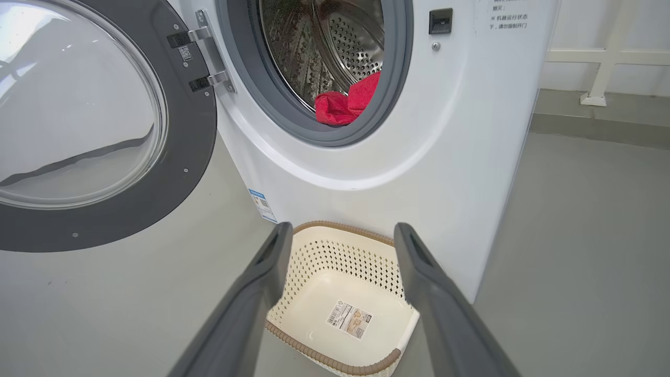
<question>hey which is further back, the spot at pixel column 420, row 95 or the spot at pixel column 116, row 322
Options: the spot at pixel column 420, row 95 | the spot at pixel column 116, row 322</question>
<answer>the spot at pixel column 116, row 322</answer>
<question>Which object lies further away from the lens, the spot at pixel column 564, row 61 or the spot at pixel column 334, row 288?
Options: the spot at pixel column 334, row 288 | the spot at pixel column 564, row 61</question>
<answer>the spot at pixel column 564, row 61</answer>
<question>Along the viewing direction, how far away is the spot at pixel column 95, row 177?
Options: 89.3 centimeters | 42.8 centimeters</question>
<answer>42.8 centimeters</answer>
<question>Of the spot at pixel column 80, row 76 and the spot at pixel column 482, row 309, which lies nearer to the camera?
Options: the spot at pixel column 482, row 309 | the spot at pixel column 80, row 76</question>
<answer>the spot at pixel column 80, row 76</answer>
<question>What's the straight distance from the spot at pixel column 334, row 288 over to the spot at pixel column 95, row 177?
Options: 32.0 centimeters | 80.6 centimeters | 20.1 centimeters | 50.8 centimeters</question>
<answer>50.8 centimeters</answer>
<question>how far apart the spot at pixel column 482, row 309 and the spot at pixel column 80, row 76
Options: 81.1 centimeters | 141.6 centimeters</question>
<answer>81.1 centimeters</answer>
